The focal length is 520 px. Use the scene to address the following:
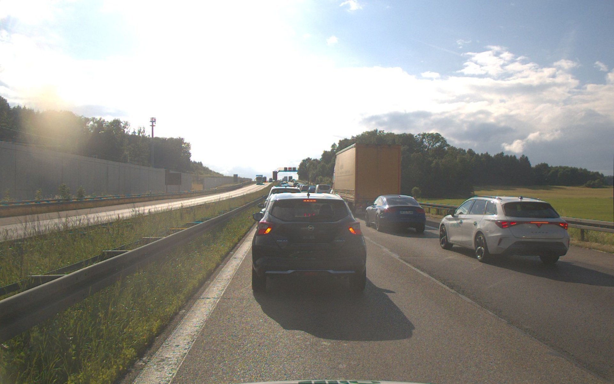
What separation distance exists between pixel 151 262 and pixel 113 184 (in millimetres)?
72086

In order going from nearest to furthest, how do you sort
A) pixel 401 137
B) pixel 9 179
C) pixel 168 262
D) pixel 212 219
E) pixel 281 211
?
pixel 281 211, pixel 168 262, pixel 212 219, pixel 401 137, pixel 9 179

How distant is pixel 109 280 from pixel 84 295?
2.72ft

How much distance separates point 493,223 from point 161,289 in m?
7.48

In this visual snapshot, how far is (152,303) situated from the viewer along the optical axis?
20.6ft

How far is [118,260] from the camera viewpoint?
232 inches

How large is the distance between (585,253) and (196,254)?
32.9 ft

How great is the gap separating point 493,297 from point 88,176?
65506 mm

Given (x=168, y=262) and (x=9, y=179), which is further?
(x=9, y=179)

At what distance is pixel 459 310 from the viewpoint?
6.80 metres

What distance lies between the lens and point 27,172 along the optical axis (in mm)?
49606

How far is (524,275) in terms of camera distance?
31.9 feet

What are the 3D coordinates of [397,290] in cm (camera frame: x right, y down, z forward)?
(133, 150, 802)

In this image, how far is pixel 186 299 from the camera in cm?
714

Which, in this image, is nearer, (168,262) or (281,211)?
(281,211)

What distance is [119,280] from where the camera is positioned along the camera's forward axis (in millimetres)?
6082

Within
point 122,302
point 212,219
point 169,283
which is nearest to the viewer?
point 122,302

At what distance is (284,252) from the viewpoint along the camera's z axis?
748 cm

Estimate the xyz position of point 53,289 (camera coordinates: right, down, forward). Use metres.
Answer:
(-2.11, 0.78, 4.21)

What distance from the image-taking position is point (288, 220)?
749 centimetres

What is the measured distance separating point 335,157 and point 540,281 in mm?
29504

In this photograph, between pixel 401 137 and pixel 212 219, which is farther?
pixel 401 137

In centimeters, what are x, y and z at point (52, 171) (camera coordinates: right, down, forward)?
(-2771, -176, 5525)
